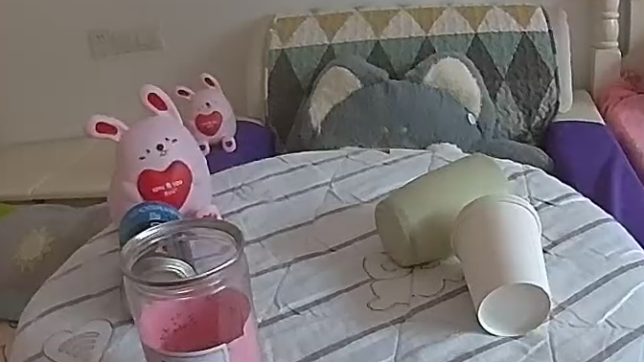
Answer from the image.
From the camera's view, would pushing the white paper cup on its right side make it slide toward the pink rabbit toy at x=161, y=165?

yes

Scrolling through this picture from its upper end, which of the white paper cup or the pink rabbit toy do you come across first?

the pink rabbit toy

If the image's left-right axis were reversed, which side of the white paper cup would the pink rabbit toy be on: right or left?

right

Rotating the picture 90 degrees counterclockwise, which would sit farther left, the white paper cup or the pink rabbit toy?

the pink rabbit toy

